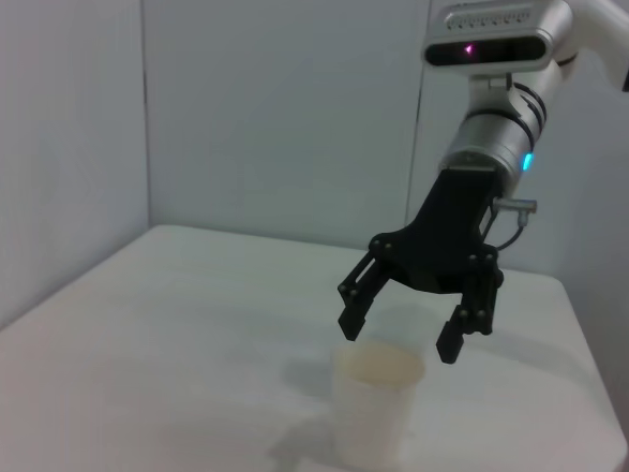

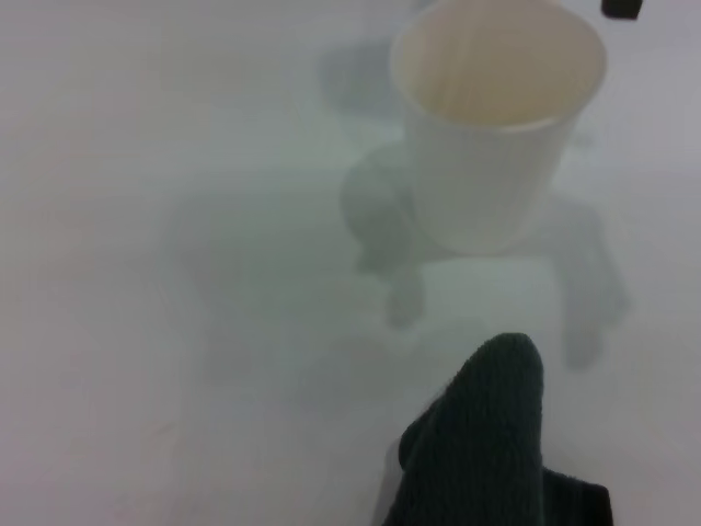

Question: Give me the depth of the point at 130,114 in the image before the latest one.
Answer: 846 mm.

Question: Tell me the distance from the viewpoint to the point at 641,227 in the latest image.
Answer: 280 mm.

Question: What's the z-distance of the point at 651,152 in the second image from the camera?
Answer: 301 mm.

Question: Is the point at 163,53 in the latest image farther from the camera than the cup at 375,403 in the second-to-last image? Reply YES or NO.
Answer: NO.

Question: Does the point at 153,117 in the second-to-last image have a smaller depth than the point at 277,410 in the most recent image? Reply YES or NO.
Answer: NO.

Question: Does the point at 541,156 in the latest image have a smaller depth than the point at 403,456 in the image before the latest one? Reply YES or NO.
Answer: YES.

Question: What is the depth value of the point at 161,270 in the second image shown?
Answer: 280 mm.

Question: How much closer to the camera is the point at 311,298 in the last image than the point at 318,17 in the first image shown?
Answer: 547 mm.

